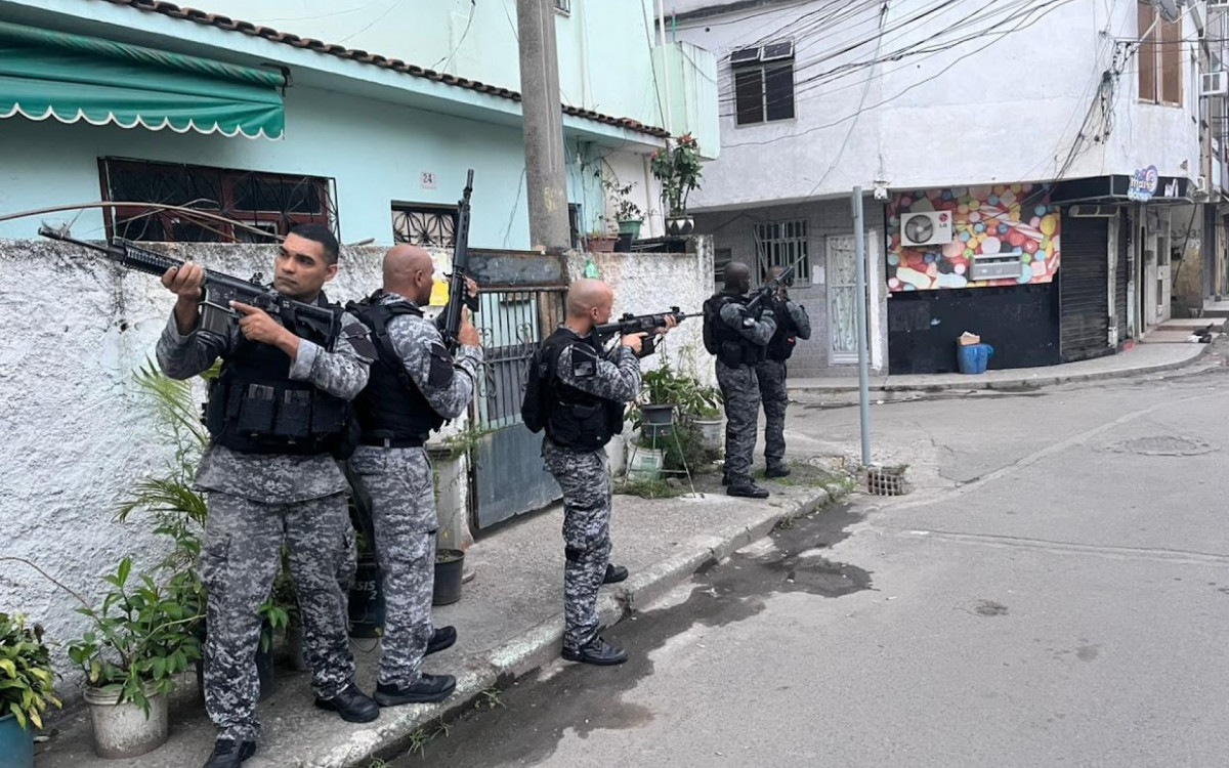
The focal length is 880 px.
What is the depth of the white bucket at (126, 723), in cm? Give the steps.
Edges: (91, 723), (168, 723)
True span ~ 28.6 cm
Apparent span = 168 - 91 = 77 px
Distance = focal length * true span / apparent span = 880 * 28.6 / 77 = 326.9 cm
